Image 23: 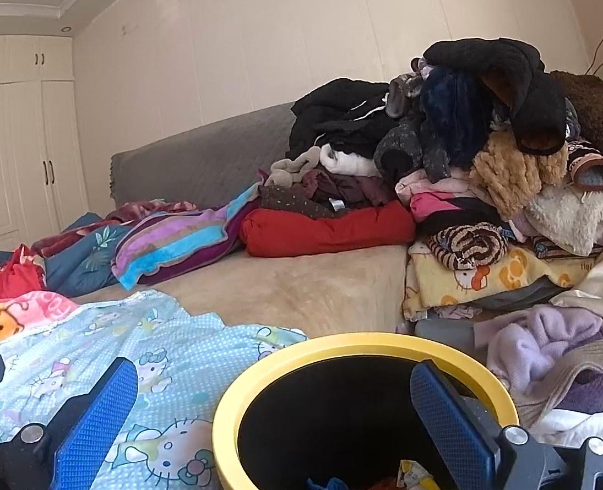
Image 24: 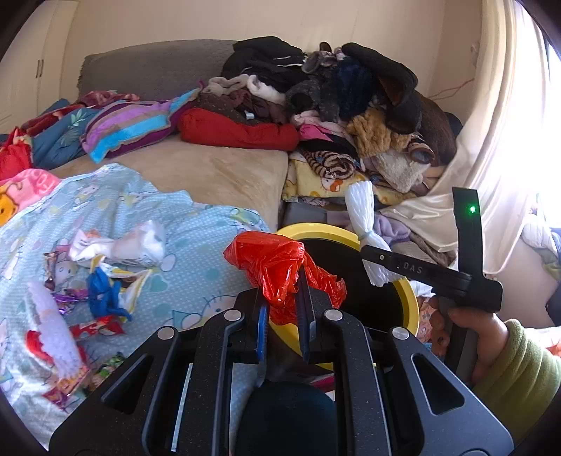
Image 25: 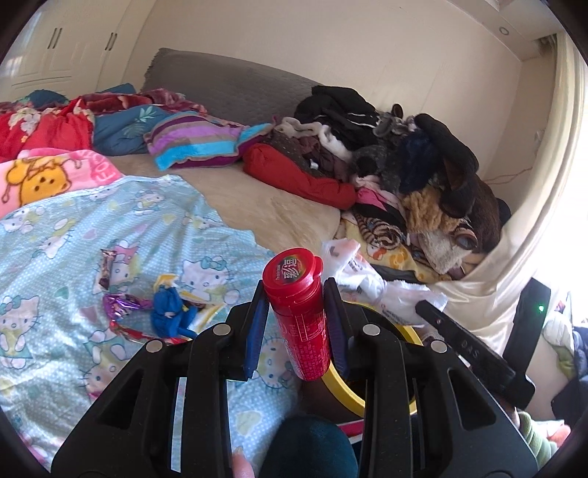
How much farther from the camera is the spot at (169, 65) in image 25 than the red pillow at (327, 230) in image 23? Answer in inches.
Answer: 16.8 in.
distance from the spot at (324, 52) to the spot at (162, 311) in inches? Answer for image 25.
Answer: 76.5 in.
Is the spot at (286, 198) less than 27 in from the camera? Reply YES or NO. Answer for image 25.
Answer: NO.
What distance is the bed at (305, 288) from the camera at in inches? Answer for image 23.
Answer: 27.5 in.
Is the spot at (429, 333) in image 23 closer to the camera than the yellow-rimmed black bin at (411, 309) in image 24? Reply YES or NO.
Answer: NO.
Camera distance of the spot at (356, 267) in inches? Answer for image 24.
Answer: 16.0 in.
